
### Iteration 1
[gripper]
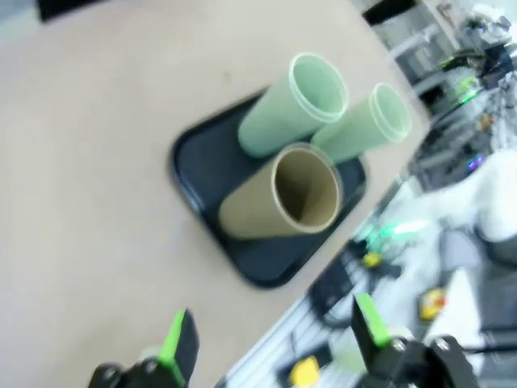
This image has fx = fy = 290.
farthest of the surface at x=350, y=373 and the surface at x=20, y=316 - The surface at x=350, y=373.
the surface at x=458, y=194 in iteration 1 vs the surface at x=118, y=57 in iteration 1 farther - The surface at x=458, y=194 in iteration 1.

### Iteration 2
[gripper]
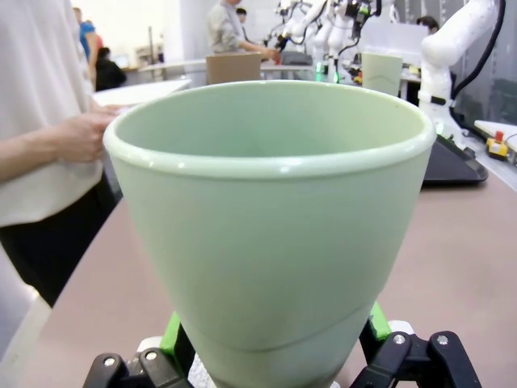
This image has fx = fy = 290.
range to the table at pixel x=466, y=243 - 25.5 centimeters.
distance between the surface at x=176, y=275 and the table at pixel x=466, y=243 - 30.7 centimeters.
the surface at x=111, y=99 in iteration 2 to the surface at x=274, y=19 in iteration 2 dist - 416.1 centimeters.

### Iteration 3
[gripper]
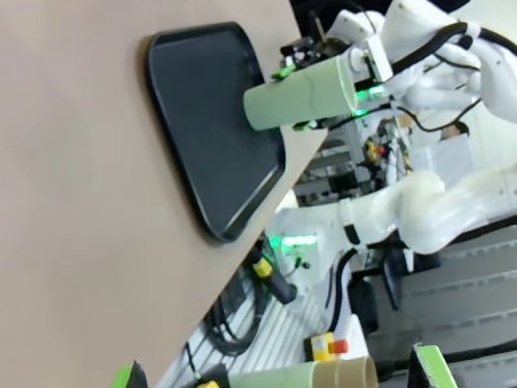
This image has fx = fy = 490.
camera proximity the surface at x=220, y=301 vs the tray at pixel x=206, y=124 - The tray at pixel x=206, y=124.
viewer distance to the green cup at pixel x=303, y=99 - 69.6 centimeters.
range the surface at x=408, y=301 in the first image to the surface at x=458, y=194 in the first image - 37.9 centimeters.
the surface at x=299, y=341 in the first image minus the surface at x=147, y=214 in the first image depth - 23.8 centimeters.
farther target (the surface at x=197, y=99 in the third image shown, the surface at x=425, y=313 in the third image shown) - The surface at x=425, y=313 in the third image shown.
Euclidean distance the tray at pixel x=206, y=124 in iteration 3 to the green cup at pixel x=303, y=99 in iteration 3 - 16.0 centimeters.
